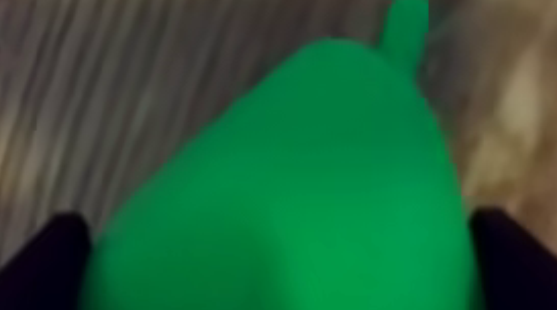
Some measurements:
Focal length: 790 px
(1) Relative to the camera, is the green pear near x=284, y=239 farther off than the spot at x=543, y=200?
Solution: no
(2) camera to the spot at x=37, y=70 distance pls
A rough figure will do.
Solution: 20 cm
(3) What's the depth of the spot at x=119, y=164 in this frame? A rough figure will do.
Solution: 21 cm
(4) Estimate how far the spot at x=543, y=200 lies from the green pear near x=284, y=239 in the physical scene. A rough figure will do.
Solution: 13 cm
